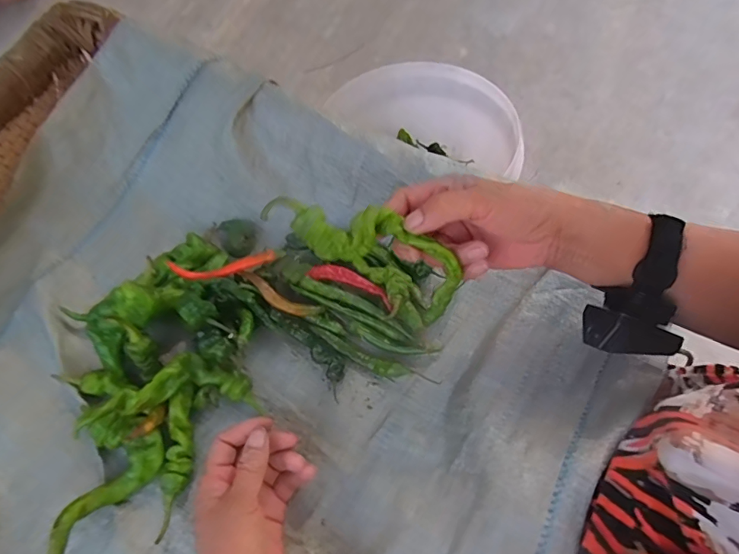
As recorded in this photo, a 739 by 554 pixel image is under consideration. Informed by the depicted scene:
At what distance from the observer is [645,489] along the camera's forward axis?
29.0 centimetres

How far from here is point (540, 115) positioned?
1.184 metres

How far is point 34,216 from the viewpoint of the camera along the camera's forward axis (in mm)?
452

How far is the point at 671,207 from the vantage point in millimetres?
1130

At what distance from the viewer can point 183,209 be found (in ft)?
1.628

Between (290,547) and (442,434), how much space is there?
0.148 meters

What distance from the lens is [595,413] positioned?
0.362 metres

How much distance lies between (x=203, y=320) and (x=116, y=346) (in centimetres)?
7.8

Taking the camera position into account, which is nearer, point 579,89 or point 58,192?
point 58,192

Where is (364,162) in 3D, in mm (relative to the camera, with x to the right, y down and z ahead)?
(-5, -113, 457)

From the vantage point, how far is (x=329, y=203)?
1.599 feet

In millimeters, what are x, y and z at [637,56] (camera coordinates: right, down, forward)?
(771, -636, 1332)

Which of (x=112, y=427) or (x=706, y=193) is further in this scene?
(x=706, y=193)

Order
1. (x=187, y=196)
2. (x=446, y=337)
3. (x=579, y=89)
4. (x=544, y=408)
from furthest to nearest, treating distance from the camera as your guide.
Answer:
1. (x=579, y=89)
2. (x=187, y=196)
3. (x=446, y=337)
4. (x=544, y=408)

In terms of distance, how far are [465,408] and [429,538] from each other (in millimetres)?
98

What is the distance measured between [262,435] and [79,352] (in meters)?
0.205

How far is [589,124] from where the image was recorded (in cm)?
116.7

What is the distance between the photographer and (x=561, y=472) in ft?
1.068

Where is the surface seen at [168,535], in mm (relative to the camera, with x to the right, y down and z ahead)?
(-157, 203, 362)

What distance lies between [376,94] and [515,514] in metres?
0.562

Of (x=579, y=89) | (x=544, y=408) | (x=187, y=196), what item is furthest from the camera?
(x=579, y=89)

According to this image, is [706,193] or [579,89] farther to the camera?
[579,89]

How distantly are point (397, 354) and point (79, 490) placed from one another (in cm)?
28.6
